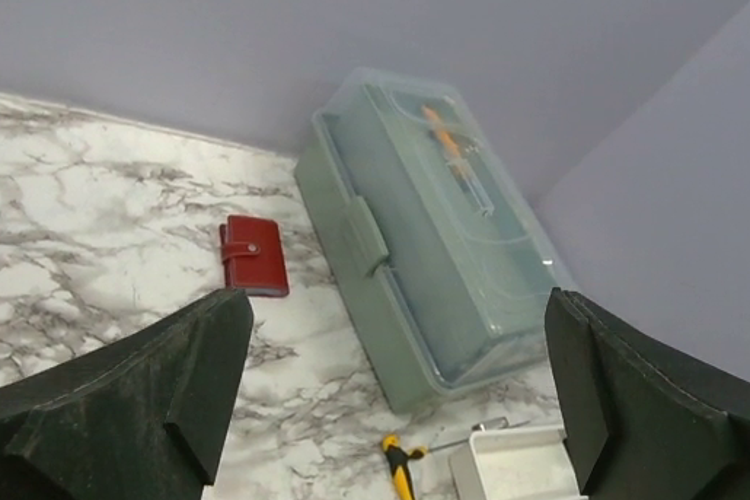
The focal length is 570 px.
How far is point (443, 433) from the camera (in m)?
0.731
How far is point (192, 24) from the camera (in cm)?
66.8
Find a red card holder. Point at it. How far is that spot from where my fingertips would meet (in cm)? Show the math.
Where the fingertips would meet: pixel (396, 304), depth ≈ 14.9 cm
Red card holder: pixel (251, 245), depth ≈ 70.5 cm
Ahead = object depth - fingertip depth = 70.5 - 14.9 = 55.6 cm
Right of the fingertips ≈ -20.5 cm
Down from the fingertips ≈ -0.2 cm
Total distance = √(ahead² + right² + down²) = √(55.6² + (-20.5)² + (-0.2)²) = 59.3 cm
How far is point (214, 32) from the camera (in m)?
0.685
